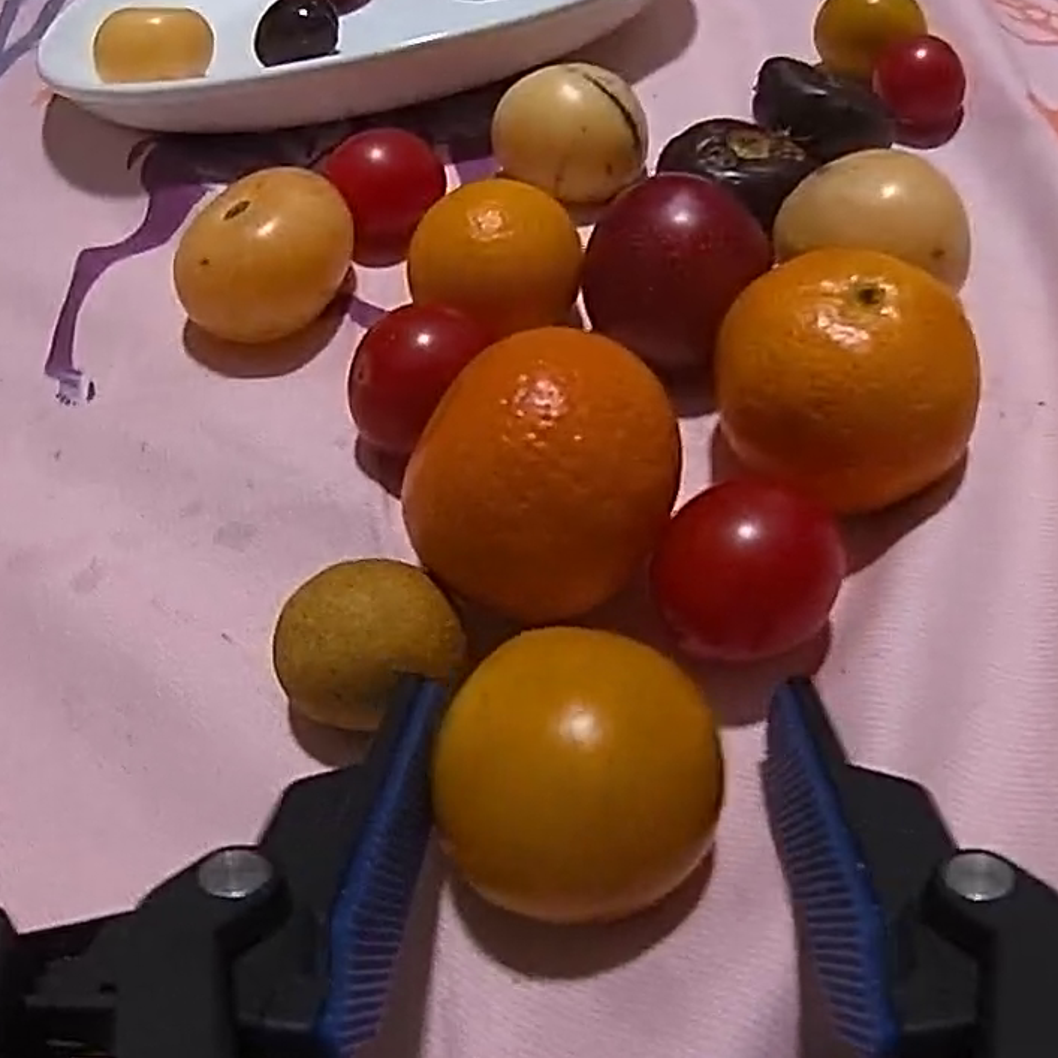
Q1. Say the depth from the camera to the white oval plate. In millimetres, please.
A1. 234 mm

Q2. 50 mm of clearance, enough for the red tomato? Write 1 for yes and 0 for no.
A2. 1

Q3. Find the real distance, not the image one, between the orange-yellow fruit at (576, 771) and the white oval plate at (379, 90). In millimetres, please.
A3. 204 mm

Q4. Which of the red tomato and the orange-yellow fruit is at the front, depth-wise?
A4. The orange-yellow fruit

